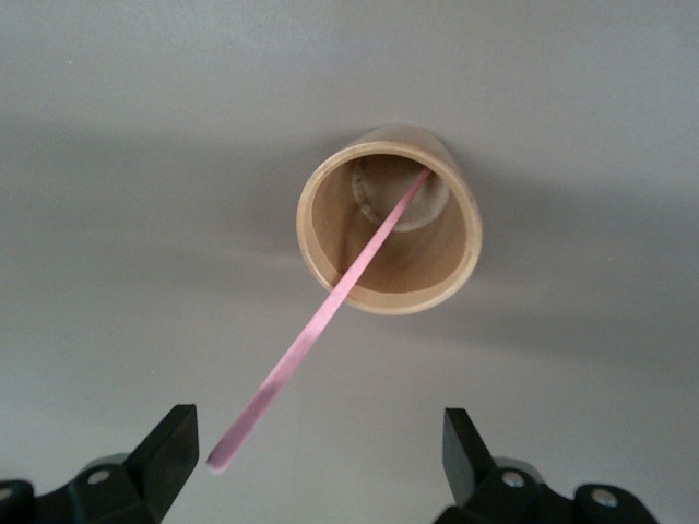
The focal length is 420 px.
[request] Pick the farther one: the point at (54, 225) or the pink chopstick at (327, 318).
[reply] the point at (54, 225)
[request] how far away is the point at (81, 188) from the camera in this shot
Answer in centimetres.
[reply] 34.2 cm
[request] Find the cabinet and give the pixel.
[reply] No cabinet in view, so I can't say.
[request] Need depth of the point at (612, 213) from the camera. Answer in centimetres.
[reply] 29.2 cm
